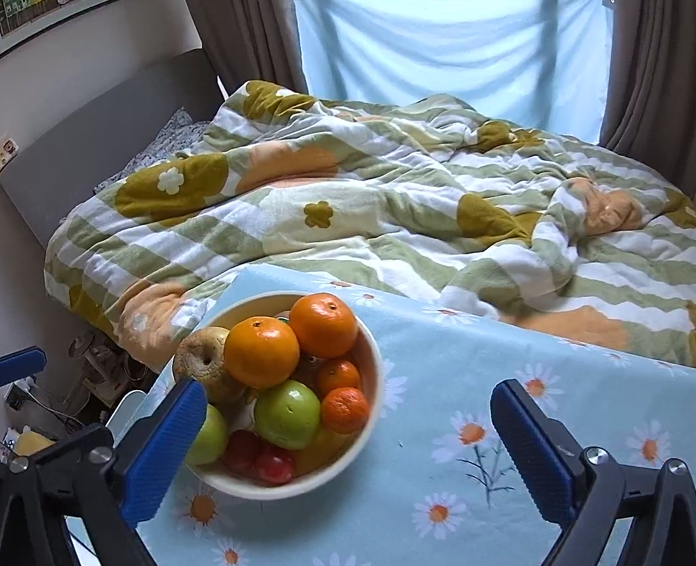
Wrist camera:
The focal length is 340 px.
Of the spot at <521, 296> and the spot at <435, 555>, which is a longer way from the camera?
spot at <521, 296>
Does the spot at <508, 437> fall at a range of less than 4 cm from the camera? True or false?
false
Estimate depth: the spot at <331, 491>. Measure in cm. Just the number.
23.6
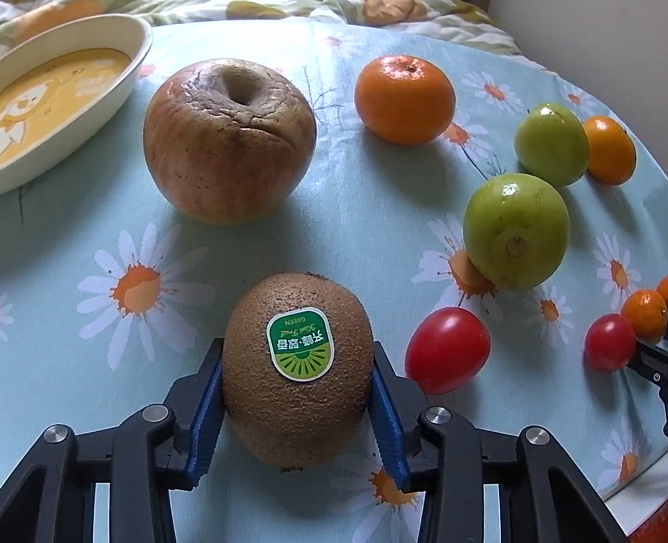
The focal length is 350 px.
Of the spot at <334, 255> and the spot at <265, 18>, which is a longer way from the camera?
spot at <265, 18>
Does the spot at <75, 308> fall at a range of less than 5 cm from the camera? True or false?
false
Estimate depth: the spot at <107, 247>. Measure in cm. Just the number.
13.6
